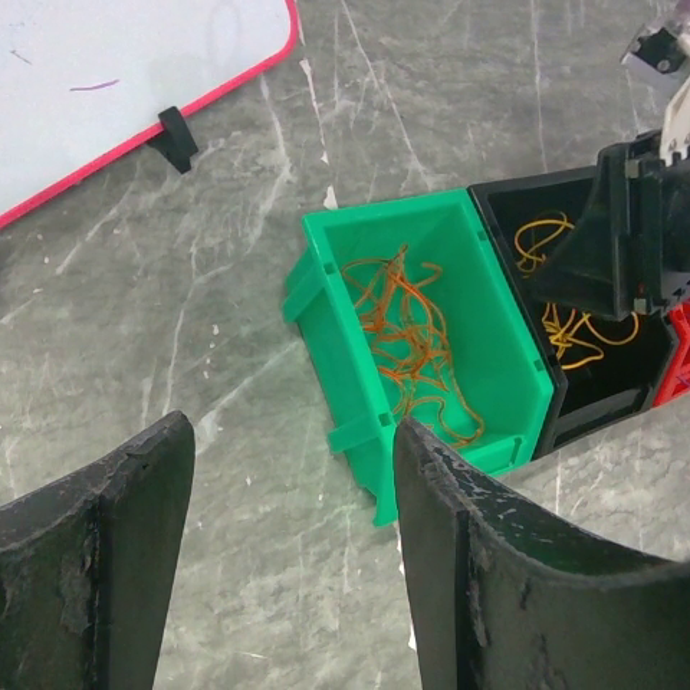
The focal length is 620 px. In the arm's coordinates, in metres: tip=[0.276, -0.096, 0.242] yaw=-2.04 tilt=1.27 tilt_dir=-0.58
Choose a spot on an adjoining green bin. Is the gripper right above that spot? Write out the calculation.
Adjoining green bin: at (431, 222)
Where the gripper would land: (171, 514)
Offset right in the image ≈ 0.139 m
Offset up in the image ≈ 0.182 m
Image right, in the arm's axes = (cos(yaw), sin(yaw)) = (cos(-2.04), sin(-2.04)) = (-0.452, -0.892)
Image up, in the arm's axes = (-sin(yaw), cos(yaw)) = (0.892, -0.452)
Move = offset right · image right + offset up · image up = 0.139 · (-0.452, -0.892) + 0.182 · (0.892, -0.452) = (0.100, -0.206) m
Target = tip + move = (0.276, -0.096) + (0.100, -0.206) = (0.376, -0.302) m
Length of the move = √(0.100² + (-0.206)²) = 0.229 m
Lined up (within 0.02 m)? 0.229 ≥ 0.02, so no
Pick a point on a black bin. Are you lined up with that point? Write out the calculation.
Black bin: at (600, 381)
Where the gripper would land: (171, 514)
Offset right in the image ≈ 0.311 m
Offset up in the image ≈ 0.112 m
Image right, in the arm's axes = (cos(yaw), sin(yaw)) = (cos(-2.04), sin(-2.04)) = (-0.452, -0.892)
Image up, in the arm's axes = (-sin(yaw), cos(yaw)) = (0.892, -0.452)
Move = offset right · image right + offset up · image up = 0.311 · (-0.452, -0.892) + 0.112 · (0.892, -0.452) = (-0.041, -0.328) m
Target = tip + move = (0.276, -0.096) + (-0.041, -0.328) = (0.235, -0.424) m
Length of the move = √((-0.041)² + (-0.328)²) = 0.331 m
Lined up (within 0.02 m)? 0.331 ≥ 0.02, so no
